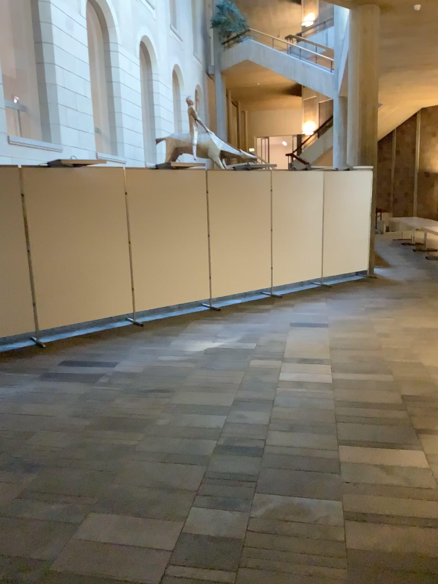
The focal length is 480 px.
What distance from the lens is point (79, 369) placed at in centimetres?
450

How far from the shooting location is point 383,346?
493 cm

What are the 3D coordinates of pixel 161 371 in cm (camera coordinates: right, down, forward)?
(-51, 79, 442)

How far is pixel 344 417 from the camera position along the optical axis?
3.40m

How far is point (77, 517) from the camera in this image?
2.41m

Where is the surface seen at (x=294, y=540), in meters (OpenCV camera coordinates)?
(0.35, 1.16, 2.20)

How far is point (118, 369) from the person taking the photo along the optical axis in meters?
4.49

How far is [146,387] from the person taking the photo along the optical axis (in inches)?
159

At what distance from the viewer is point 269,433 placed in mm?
3215

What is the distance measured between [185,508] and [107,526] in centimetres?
39

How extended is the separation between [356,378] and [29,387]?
2761 mm

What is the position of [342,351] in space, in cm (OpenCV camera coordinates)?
(124, 65, 482)

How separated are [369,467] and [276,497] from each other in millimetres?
618

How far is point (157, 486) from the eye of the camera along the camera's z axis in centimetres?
266

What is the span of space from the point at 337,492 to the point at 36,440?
1.95 metres

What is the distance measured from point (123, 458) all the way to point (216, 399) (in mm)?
1033

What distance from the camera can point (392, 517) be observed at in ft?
7.68
